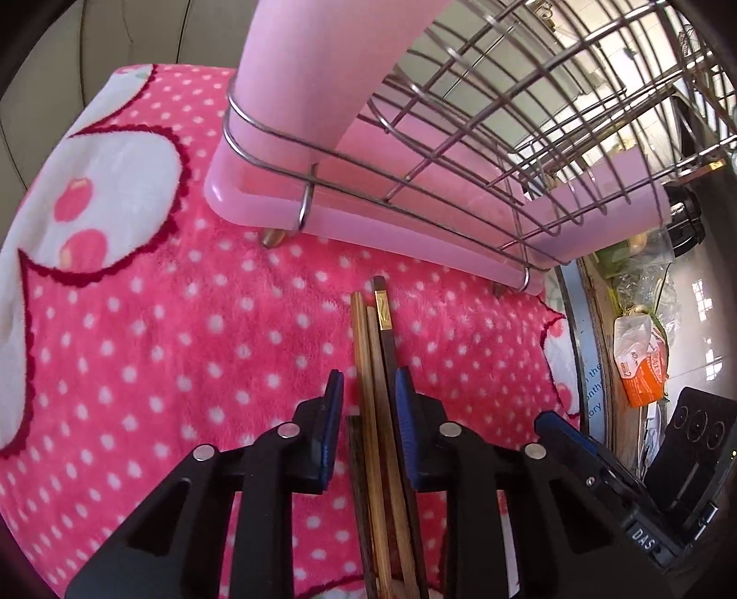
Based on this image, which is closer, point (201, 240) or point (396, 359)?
point (201, 240)

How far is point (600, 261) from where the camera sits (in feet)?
1.149

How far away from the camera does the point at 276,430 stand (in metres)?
0.078

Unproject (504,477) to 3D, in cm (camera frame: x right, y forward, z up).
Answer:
(3.7, 6.1, -4.8)

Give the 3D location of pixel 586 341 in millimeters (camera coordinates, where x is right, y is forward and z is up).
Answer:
(324, 330, -56)

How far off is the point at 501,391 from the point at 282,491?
18.5cm

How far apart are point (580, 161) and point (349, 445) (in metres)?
0.562

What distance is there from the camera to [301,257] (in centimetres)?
15.0

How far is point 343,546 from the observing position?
10.6 centimetres

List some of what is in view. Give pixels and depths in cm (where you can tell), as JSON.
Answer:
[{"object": "pink utensil cup", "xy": [318, 69], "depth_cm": 6.7}, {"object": "wire dish rack", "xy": [484, 137]}, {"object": "pink dotted cloth", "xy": [184, 332], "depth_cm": 10.6}]

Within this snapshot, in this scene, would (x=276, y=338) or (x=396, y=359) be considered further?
(x=396, y=359)

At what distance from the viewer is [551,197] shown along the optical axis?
0.116 m

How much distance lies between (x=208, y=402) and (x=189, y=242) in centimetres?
7.7

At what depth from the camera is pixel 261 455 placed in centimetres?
6.6

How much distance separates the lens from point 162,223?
0.114 meters

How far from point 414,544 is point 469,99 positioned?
1.004 m

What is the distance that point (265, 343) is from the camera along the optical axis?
123 mm
